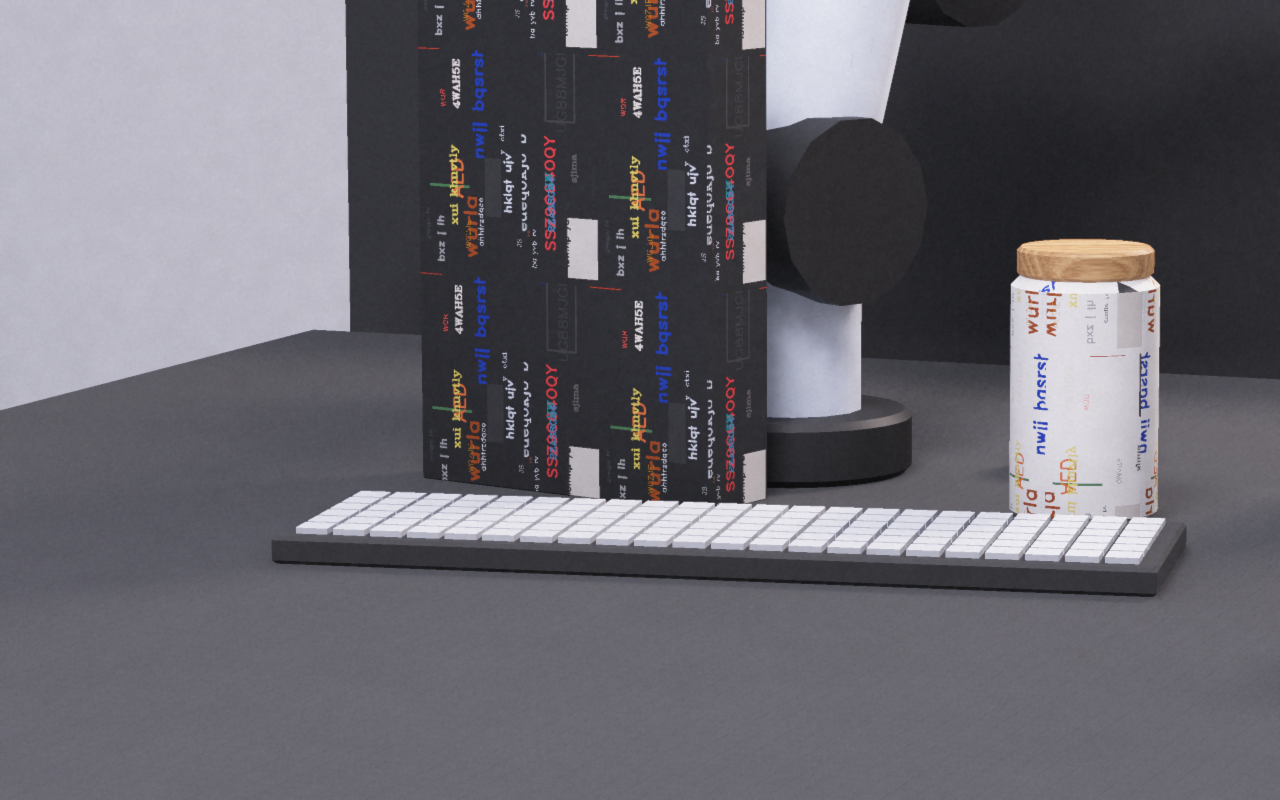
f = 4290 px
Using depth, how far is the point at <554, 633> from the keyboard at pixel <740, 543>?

Approximately 0.16m.

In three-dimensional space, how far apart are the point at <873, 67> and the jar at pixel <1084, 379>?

Approximately 0.26m.

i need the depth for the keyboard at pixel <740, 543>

Approximately 2.06m.

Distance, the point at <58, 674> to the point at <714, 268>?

Approximately 0.51m.

